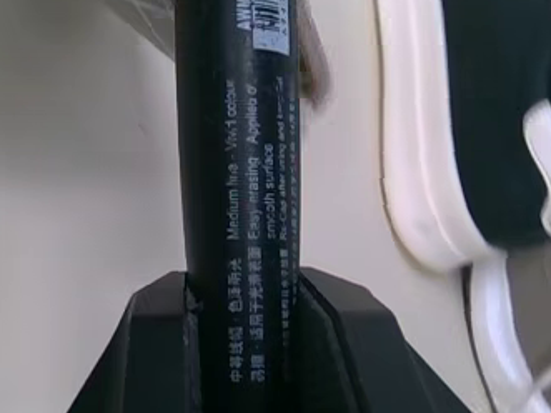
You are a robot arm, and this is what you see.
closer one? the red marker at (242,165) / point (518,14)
The red marker at (242,165) is nearer the lens.
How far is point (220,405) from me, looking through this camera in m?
Maybe 0.08m.
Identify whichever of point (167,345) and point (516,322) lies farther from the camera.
My answer is point (516,322).
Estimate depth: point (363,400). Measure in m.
Looks like 0.07m.
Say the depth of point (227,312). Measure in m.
I'd estimate 0.09m.
